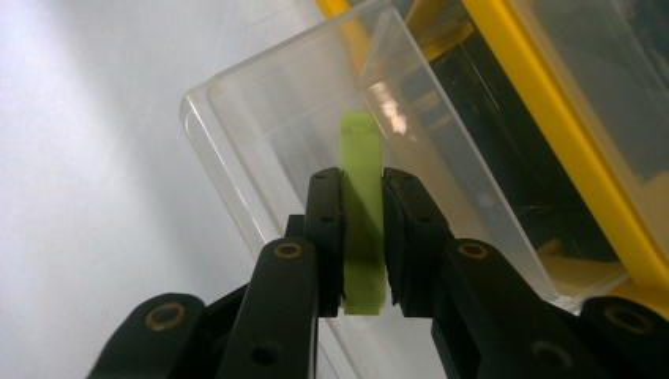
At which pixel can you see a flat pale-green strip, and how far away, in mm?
[362, 229], 94 mm

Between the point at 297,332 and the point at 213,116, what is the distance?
75 mm

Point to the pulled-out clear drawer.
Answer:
(261, 101)

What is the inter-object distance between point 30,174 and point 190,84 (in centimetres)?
10.1

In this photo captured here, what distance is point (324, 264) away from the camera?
78mm

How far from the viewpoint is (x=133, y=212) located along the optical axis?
0.642 ft

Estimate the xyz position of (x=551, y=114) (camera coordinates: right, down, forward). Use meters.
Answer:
(0.064, -0.022, 0.100)

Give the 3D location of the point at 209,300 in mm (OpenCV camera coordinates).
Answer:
(-71, 64, 195)

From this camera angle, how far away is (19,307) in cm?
18.5

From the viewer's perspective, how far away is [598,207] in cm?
10.0

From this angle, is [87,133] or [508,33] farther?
[87,133]

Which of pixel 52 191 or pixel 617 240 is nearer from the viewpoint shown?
pixel 617 240

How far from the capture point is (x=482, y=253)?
7.2 centimetres

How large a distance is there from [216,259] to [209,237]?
0.045 ft

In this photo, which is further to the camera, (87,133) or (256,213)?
(87,133)

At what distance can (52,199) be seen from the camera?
191 mm

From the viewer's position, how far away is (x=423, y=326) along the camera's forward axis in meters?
0.205

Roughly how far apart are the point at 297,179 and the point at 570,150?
0.141 metres

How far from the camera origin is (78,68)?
200 mm
